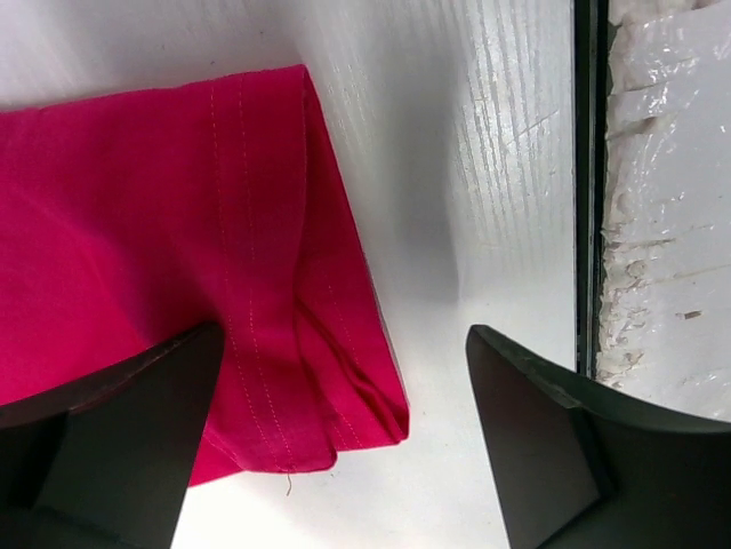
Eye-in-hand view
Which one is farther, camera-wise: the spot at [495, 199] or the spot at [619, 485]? spot at [495, 199]
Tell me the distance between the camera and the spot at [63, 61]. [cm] 10.7
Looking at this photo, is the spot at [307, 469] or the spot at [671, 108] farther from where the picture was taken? spot at [307, 469]
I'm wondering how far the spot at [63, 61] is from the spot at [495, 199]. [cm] 12.0
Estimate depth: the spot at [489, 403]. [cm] 12.7
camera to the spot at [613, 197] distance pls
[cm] 13.5
